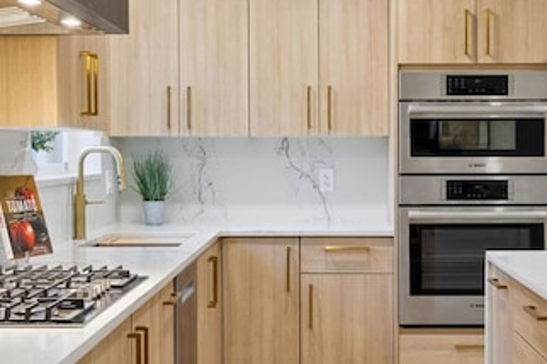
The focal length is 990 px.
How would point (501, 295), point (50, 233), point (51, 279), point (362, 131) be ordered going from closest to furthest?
point (51, 279) → point (501, 295) → point (50, 233) → point (362, 131)

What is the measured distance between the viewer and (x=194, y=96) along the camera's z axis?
518 cm

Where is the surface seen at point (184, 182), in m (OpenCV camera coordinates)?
(-0.49, 0.00, 5.60)

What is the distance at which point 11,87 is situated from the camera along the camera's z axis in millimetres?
3378

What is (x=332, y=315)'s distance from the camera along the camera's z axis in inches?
196

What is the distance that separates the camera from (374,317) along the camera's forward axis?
4947 mm

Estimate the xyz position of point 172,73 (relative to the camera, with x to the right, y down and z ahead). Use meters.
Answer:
(-0.52, -0.56, 5.19)

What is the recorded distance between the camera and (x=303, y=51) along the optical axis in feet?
16.8

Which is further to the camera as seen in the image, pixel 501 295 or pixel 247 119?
pixel 247 119

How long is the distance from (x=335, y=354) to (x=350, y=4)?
178 cm

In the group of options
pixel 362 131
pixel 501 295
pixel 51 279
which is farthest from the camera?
pixel 362 131

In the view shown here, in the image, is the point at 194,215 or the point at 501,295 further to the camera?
the point at 194,215

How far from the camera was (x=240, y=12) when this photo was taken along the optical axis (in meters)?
5.16

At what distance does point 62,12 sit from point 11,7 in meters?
0.13

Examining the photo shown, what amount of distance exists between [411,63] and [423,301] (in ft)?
3.80

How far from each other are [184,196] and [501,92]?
1.89 metres

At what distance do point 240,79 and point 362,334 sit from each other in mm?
1441

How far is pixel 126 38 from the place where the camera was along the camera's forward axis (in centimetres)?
524

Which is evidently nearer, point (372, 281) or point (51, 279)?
point (51, 279)

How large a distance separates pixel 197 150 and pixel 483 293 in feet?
5.89

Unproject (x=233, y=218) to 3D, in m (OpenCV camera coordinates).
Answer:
(-0.22, 0.20, 5.57)

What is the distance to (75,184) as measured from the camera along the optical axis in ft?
15.3

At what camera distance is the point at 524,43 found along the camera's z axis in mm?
4684
